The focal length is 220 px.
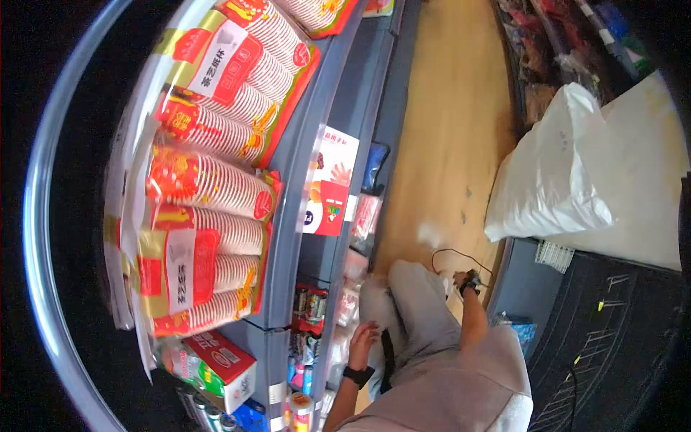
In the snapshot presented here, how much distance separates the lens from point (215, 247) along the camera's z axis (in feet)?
0.621

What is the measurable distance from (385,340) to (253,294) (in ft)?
1.464

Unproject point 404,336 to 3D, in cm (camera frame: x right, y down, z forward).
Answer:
(12.8, 31.0, 56.4)

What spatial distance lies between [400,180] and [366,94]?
54.8 centimetres

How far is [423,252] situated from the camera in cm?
106.1

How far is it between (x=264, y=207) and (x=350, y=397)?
0.442 meters

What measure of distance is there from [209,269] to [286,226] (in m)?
0.133

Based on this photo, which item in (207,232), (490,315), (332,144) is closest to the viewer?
(207,232)

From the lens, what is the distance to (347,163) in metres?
0.558

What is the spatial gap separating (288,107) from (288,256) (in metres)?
0.217

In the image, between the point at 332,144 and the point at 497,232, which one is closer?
the point at 332,144

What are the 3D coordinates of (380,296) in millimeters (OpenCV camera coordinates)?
(69, 229, 714)

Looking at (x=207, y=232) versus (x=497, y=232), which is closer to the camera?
(x=207, y=232)

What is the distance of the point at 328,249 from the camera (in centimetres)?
60.8

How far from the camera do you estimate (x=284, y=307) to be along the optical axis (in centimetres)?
31.9

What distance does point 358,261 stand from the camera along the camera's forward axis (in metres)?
0.949

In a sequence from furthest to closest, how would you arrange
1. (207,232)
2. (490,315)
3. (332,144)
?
(490,315)
(332,144)
(207,232)

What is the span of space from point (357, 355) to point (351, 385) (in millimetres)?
76

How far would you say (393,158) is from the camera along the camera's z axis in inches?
38.42

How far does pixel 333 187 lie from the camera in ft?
1.794

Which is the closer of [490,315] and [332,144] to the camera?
[332,144]

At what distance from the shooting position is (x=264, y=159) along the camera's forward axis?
0.916ft

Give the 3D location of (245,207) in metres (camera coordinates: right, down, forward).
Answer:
(-0.126, -0.022, 0.220)
